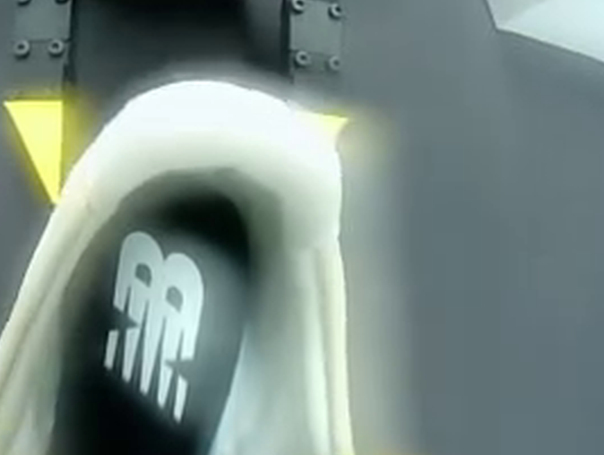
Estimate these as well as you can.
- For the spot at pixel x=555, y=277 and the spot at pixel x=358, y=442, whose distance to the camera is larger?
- The spot at pixel x=555, y=277.
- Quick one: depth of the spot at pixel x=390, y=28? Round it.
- ~0.23 meters.
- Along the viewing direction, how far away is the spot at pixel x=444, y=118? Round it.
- ~0.24 meters.
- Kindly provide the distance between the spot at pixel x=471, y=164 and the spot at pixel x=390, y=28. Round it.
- ~0.08 meters.
